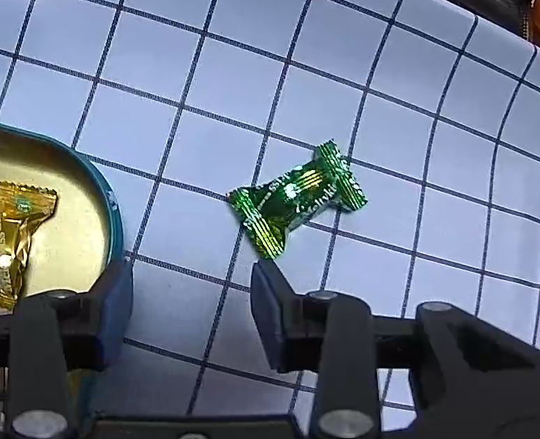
Work out how far the gold foil candy at (6,235) is from the camera's viewpoint. Answer in cm. Tell me briefly.
=> I'd say 18.2cm.
Where along the depth axis is the green foil candy at (296,197), counting from the camera (cm)? Tell me briefly.
=> Somewhere near 21.5cm.
The surface at (240,316): more than 10cm from the lens or not? Write 1 for yes and 0 for no.
=> 1
Find the depth of the checked cloth at (190,8). Answer in cm. Tell me briefly.
=> The checked cloth at (190,8) sits about 21.9cm away.
The surface at (424,364) is it farther from camera than the surface at (149,132)? Write 1 for yes and 0 for no.
=> 0
Depth reading at the surface at (298,21) (cm)? Tell me briefly.
=> Approximately 22.6cm.
How far from the camera would you say the surface at (479,108) is (cm)? Tell me briefly.
=> It's roughly 25.3cm from the lens.
